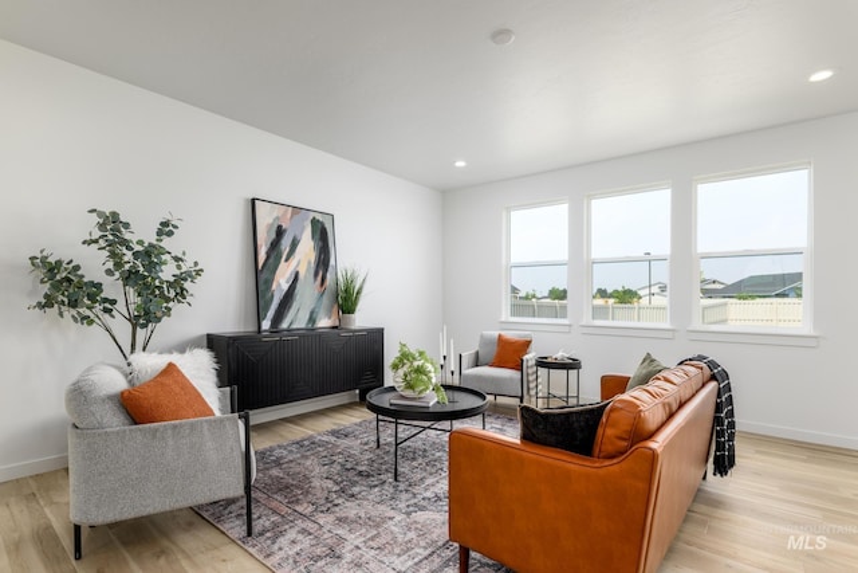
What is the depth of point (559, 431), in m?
1.64
